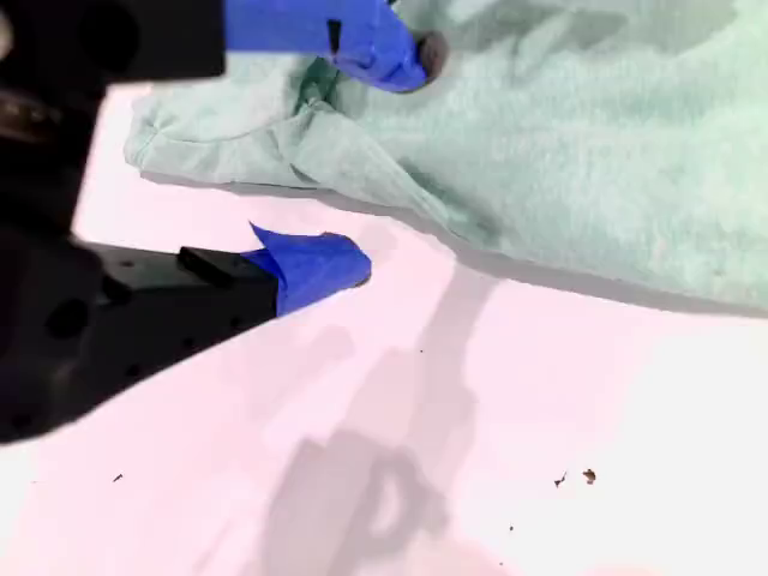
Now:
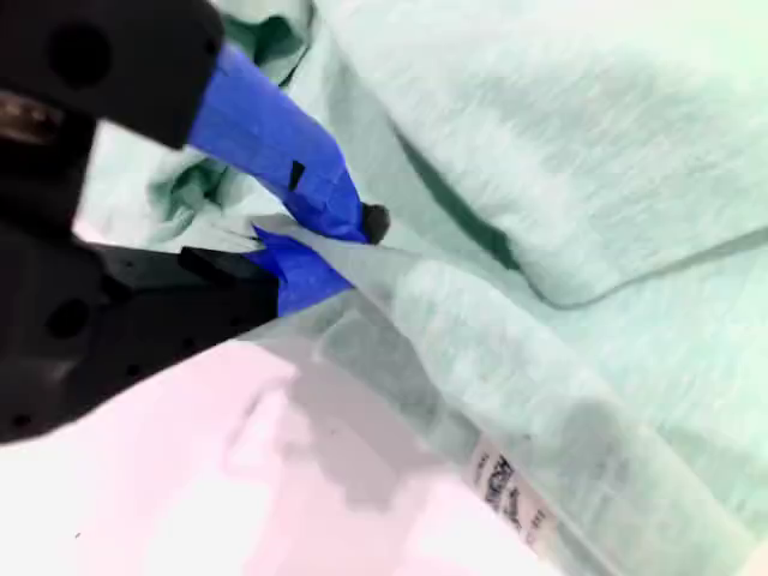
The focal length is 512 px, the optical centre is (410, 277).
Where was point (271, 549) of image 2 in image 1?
[331, 502]
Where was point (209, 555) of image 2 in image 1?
[253, 517]
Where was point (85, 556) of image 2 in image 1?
[90, 537]
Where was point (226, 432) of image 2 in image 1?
[291, 387]
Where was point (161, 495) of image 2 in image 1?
[203, 458]
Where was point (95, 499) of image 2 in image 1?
[117, 472]
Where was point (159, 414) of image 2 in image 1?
[214, 375]
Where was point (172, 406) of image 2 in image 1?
[231, 366]
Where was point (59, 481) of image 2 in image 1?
[73, 457]
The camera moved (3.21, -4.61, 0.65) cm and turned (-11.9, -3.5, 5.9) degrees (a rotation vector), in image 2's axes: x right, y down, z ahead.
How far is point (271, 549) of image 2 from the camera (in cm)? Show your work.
Same point in image 1: (331, 502)
Lens distortion: too large to triangulate
Depth by eye ≈ 14.9 cm
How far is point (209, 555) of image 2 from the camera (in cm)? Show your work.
Same point in image 1: (253, 517)
Lens distortion: too large to triangulate
Depth by eye ≈ 16.2 cm
